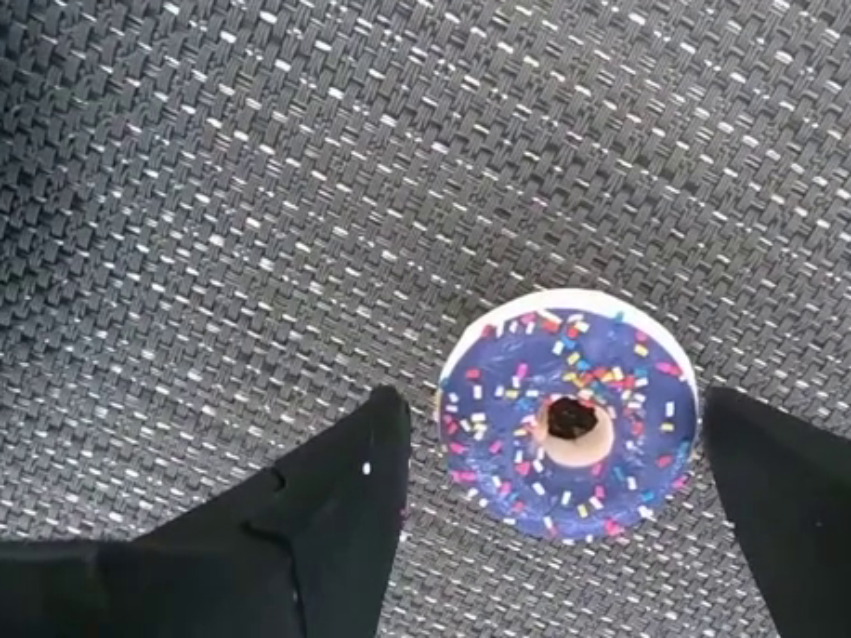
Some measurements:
Does the mini donut stretch wider than 2 cm? Return a boolean.
Answer:
True
